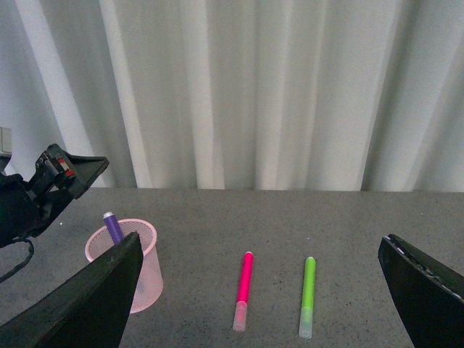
### Which gripper side, right or left, should face away from the purple pen near (110, 219) for a sideways push, as the camera sees it?
Right.

### If the image were flipped top-to-bottom, would the pink pen near (247, 268) lie to the right or left of the purple pen near (110, 219)?
Right.

